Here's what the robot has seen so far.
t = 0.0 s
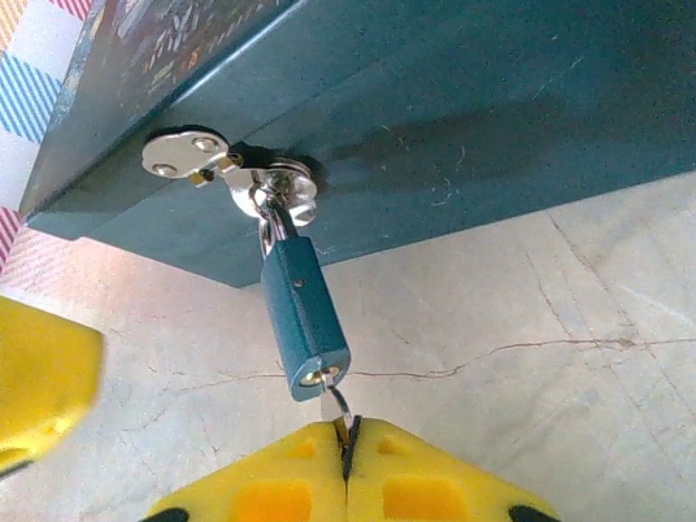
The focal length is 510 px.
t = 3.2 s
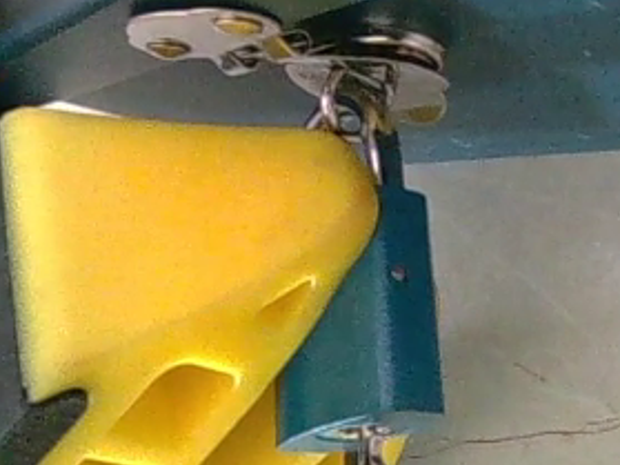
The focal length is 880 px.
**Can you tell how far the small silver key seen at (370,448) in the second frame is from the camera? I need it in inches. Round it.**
4 inches

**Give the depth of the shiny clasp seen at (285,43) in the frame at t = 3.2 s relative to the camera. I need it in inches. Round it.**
4 inches

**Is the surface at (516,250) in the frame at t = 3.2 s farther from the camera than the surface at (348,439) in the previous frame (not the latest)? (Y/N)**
Y

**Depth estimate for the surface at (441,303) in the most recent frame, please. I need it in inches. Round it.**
6 inches

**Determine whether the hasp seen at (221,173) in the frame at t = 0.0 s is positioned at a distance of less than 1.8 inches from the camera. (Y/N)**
N

